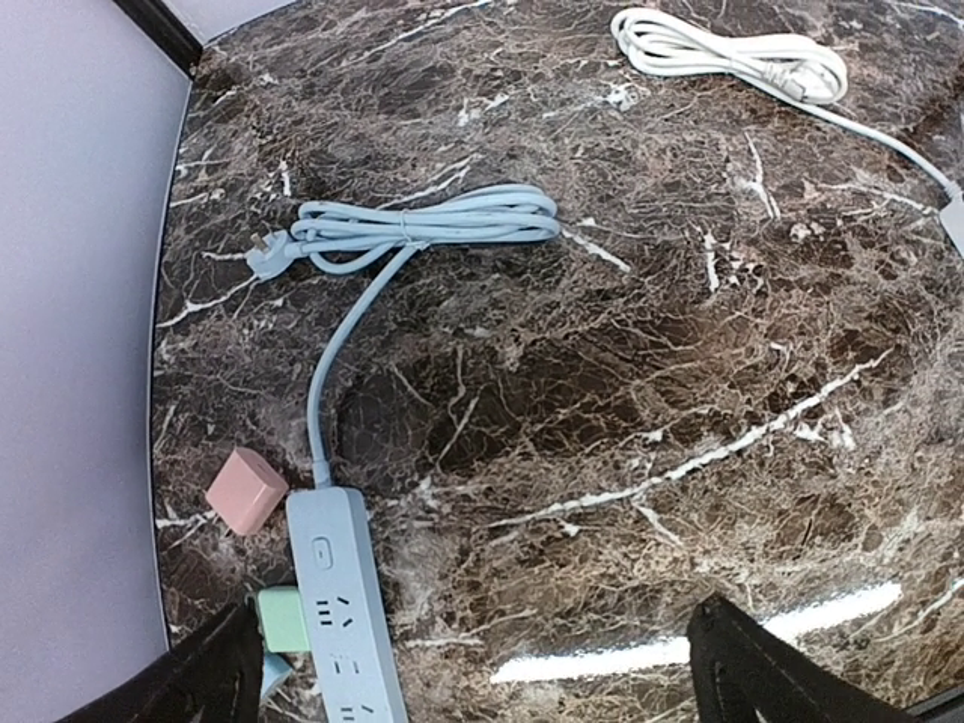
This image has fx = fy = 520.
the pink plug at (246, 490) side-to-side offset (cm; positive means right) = -14.4
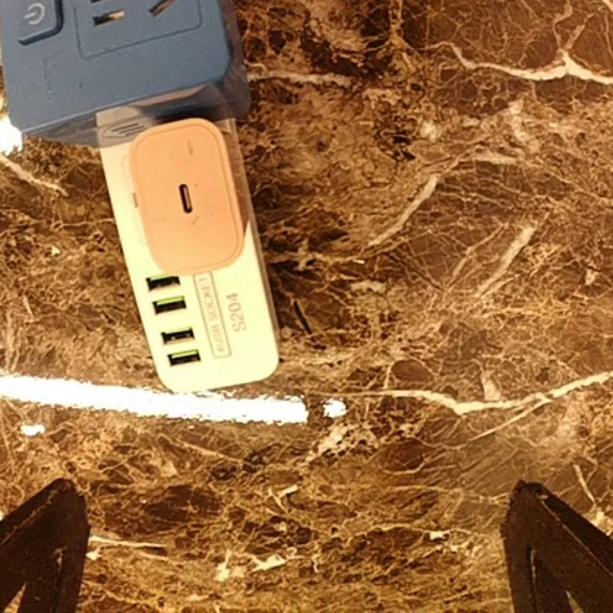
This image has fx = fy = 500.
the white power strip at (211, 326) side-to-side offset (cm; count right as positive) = -3.3
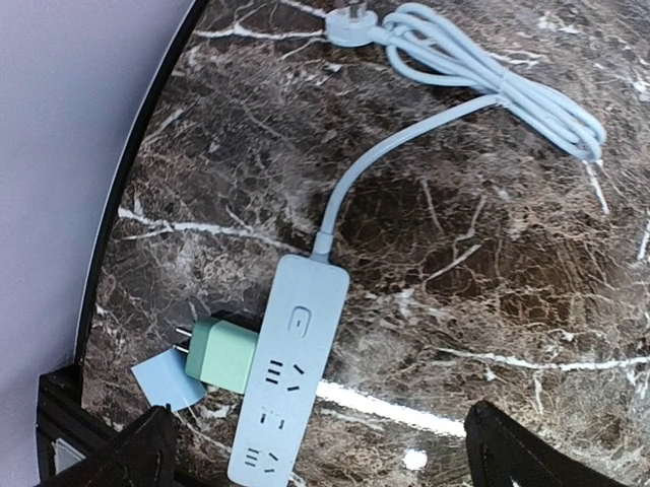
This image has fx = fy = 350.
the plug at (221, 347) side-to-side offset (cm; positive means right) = -6.3
